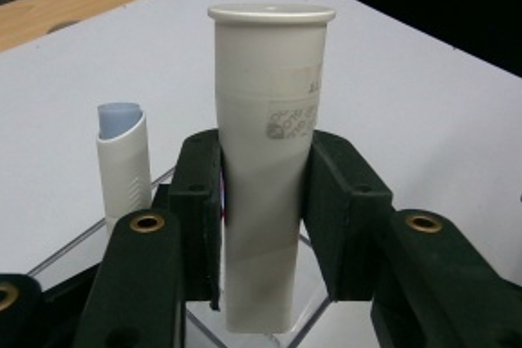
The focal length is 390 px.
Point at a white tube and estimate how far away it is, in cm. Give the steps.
Location: (120, 141)
Edge pixels: (100, 168), (148, 164)
Apparent size = sqrt((148 - 100)^2 + (168 - 164)^2) = 48 px
Actual size ≈ 1.2 cm
Distance from the camera = focal length * actual size / apparent size = 390 * 1.2 / 48 = 9.8 cm
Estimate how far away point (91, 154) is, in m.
0.256
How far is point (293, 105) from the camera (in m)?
0.088
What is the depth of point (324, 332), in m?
0.200
